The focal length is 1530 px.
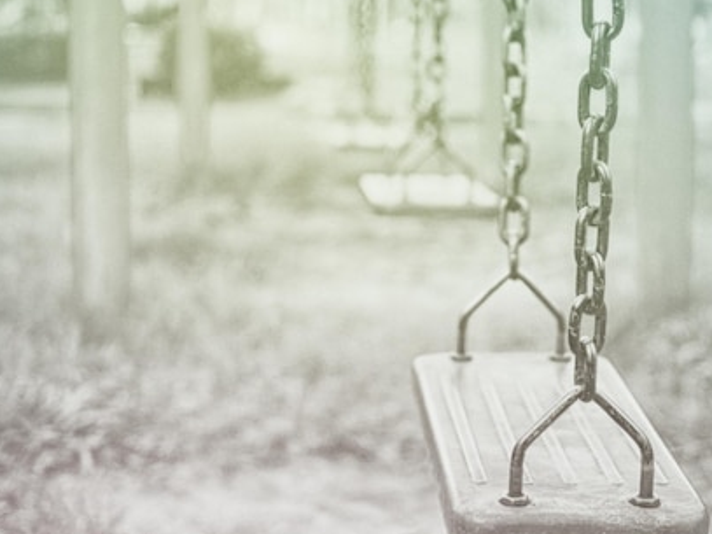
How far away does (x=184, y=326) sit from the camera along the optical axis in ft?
19.5

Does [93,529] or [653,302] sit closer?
[93,529]

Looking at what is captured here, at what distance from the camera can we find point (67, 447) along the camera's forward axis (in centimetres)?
452

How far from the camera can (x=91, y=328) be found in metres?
5.91

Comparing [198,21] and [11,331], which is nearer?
[11,331]

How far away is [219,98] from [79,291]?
12.3 metres

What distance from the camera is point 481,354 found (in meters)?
2.97

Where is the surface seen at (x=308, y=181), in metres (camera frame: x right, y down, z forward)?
(-0.33, -0.60, 10.77)

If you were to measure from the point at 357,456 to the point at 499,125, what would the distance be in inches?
188

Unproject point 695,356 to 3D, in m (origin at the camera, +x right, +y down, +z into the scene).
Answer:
(1.22, 0.32, 5.47)

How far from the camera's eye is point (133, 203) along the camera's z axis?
9.58 metres

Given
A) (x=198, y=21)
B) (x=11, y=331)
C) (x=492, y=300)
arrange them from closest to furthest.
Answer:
1. (x=11, y=331)
2. (x=492, y=300)
3. (x=198, y=21)

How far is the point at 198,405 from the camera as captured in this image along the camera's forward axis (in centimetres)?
502

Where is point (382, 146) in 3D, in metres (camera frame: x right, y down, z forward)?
(0.11, -0.50, 6.40)

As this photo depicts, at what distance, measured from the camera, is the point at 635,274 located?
6.23 metres

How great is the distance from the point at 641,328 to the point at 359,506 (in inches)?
81.8

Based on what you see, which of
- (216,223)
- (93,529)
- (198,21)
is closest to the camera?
(93,529)

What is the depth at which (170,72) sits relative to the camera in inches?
724

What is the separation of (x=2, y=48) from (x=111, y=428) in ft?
51.5

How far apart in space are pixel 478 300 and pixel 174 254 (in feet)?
16.5

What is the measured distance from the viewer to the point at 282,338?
232 inches

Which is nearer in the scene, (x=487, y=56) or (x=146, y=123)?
(x=487, y=56)

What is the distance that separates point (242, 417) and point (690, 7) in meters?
2.50
